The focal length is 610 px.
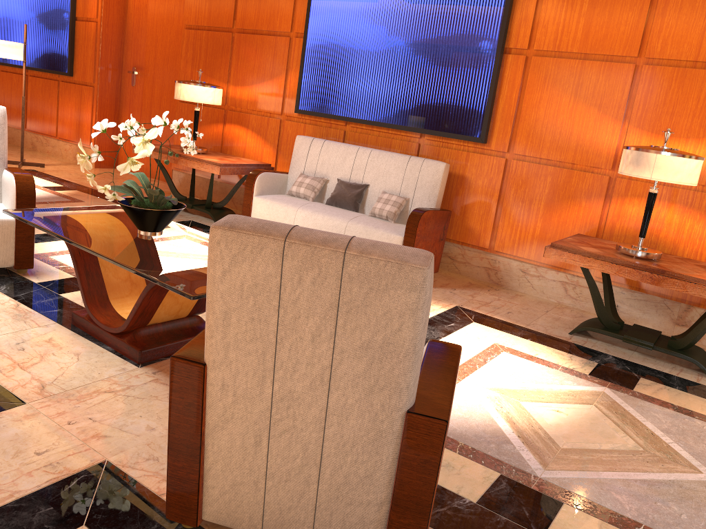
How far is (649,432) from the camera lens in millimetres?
2824

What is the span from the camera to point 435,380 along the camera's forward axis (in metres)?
1.64

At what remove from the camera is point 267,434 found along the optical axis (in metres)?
1.60

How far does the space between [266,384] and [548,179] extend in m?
3.71

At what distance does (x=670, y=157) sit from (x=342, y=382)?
2882 millimetres

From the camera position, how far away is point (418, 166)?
16.5 ft

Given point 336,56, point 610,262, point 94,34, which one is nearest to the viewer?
point 610,262

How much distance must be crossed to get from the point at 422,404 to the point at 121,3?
309 inches

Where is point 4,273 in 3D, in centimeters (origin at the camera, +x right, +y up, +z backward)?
(-210, -20, -367)

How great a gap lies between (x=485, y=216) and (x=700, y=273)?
1763mm

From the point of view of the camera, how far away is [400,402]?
147 centimetres

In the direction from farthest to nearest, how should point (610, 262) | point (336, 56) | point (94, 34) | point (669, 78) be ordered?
point (94, 34), point (336, 56), point (669, 78), point (610, 262)

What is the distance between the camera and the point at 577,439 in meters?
2.66

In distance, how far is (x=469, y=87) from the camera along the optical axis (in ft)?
16.2

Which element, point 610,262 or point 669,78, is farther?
point 669,78

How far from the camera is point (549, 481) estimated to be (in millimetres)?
2308

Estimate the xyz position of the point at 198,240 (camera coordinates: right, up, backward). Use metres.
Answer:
(-0.79, 0.00, -3.13)

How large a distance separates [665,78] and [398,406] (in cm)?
373

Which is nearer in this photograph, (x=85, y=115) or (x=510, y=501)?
(x=510, y=501)

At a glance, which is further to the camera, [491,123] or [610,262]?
[491,123]

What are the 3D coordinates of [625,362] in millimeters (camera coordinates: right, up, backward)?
(1650, -743, -3698)

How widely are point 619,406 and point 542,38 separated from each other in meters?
2.84

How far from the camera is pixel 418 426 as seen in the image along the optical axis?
1.47 metres
